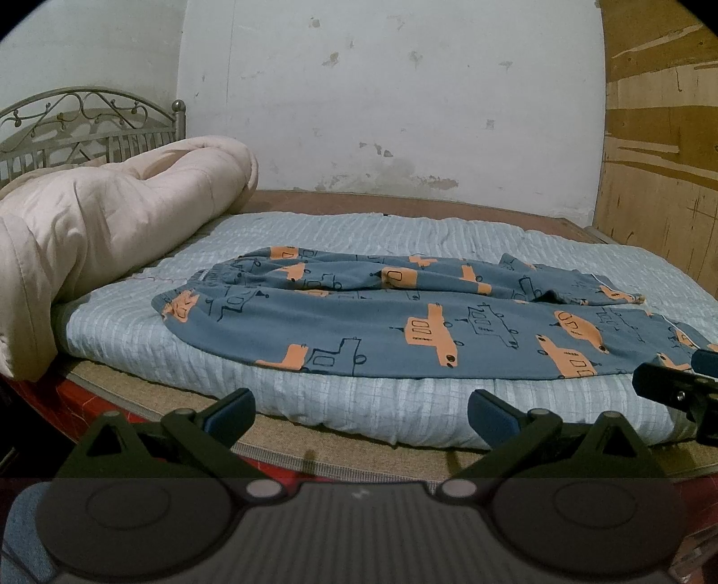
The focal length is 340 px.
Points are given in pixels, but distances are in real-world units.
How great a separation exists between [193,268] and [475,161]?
1.421 metres

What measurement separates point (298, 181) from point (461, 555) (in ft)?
6.002

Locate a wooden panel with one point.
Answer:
(660, 157)

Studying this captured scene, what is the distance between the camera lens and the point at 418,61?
1300mm

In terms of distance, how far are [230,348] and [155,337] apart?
93 mm

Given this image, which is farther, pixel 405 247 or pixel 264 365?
pixel 405 247

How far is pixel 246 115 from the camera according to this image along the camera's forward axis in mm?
1587

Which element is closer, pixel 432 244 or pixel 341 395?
pixel 341 395

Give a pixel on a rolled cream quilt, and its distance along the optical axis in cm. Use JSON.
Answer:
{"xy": [99, 234], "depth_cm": 37.0}

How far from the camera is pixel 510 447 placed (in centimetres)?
7.5

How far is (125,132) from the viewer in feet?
3.780

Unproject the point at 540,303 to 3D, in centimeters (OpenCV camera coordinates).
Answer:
(20.6, -0.4, 34.6)

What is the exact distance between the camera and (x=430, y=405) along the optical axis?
211 mm

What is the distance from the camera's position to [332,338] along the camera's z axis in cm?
25.4

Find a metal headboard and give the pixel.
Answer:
[90, 121]

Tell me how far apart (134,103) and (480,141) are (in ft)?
5.665

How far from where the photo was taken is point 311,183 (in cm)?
168.5

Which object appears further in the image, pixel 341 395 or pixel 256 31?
pixel 256 31

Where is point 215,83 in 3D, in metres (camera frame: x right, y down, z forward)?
(-0.857, -1.313, 1.530)

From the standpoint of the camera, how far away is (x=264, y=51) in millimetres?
1410
